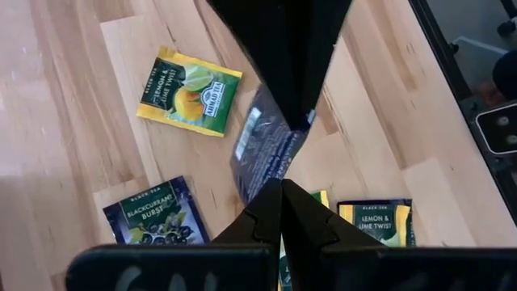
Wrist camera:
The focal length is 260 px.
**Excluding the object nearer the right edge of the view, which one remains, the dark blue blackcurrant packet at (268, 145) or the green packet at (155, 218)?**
The green packet.

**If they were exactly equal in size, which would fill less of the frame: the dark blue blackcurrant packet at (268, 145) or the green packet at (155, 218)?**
The green packet.

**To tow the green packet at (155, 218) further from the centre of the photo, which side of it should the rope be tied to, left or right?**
Left.

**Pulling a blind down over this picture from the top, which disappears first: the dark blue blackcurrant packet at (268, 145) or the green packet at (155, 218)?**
The dark blue blackcurrant packet.

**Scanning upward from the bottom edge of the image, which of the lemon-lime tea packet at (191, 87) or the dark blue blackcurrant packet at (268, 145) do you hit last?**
The lemon-lime tea packet.

